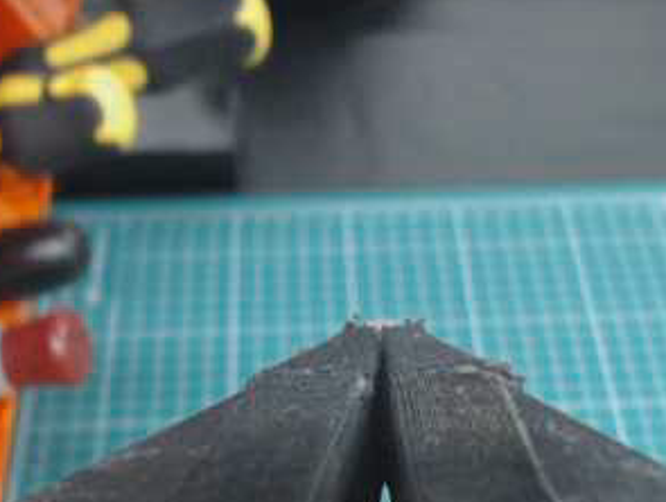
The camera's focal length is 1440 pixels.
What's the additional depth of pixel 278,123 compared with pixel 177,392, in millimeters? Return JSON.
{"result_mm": 143}
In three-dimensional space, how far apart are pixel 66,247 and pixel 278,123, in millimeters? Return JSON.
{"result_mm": 341}
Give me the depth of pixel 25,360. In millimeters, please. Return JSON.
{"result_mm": 353}
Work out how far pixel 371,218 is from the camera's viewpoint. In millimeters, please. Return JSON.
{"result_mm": 653}
